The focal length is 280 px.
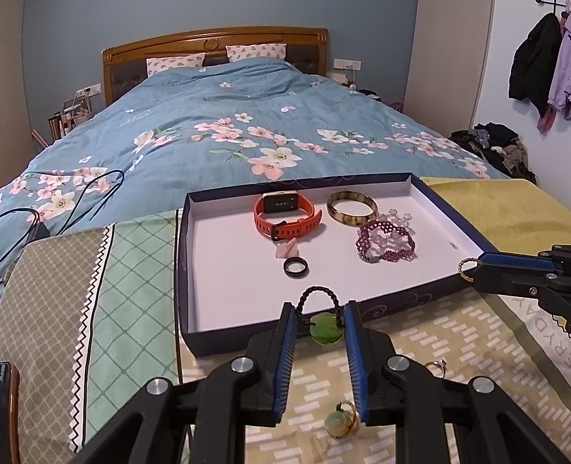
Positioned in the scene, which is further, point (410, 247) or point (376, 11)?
point (376, 11)

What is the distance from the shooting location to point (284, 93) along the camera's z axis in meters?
1.52

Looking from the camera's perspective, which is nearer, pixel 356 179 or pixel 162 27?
pixel 356 179

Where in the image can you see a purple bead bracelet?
(385, 243)

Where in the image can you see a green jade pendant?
(326, 331)

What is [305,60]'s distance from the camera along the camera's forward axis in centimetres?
194.1

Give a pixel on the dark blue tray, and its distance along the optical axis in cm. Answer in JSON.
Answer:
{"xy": [233, 338], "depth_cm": 18.0}

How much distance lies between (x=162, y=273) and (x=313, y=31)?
2324mm

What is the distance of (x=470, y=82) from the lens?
156.7 cm

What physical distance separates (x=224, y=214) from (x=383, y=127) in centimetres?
88.0

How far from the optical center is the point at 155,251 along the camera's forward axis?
0.28m

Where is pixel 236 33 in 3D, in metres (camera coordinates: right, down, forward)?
(-0.421, -1.500, 1.748)

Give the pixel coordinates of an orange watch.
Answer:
(286,216)

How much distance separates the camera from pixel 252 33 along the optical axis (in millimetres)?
1770

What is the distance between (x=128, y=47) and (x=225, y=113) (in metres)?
1.63

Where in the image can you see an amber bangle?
(352, 209)

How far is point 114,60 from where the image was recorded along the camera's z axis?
1605 millimetres

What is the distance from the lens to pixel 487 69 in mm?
1370

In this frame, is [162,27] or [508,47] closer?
[508,47]

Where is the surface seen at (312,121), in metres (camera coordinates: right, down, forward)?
(0.095, -0.417, 1.007)

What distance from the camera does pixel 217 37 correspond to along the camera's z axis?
5.674 ft

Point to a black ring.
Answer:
(296, 267)

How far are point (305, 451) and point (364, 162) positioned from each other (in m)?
0.62
